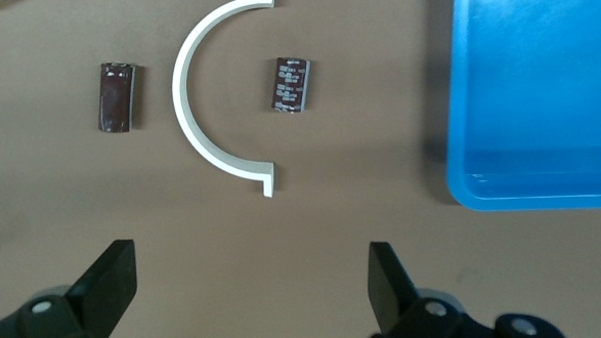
which way should the dark brown cylinder located at (116,96) move sideways to be horizontally centered in the image? one word please.
right

Should the gripper be moved down or up in the picture so that it moves away from the dark brown cylinder located at (116,96)?
down

Is it true that advancing the gripper 9cm would make its fingertips overshoot the dark brown cylinder located at (116,96)?
nope

